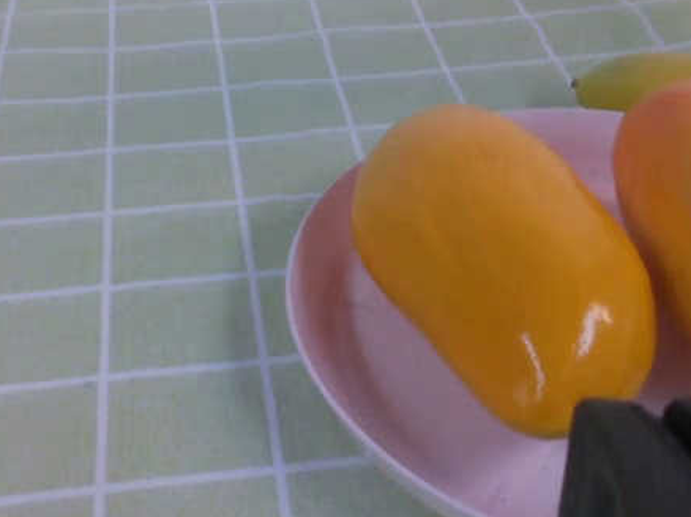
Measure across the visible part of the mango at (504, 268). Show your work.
Real span: about 6.1 cm
Endpoints: (427, 338), (589, 193)
Span in pixels = sqrt((589 - 427)^2 + (338 - 193)^2) = 217 px
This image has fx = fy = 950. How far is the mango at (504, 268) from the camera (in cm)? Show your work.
Depth = focal length * real span / span in pixels = 950 * 6.1 / 217 = 26.7 cm
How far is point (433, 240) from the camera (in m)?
0.250
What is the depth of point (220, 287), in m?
0.312
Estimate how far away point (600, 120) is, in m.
0.340
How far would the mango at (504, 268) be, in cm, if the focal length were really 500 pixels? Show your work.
Depth = focal length * real span / span in pixels = 500 * 6.1 / 217 = 14.1 cm
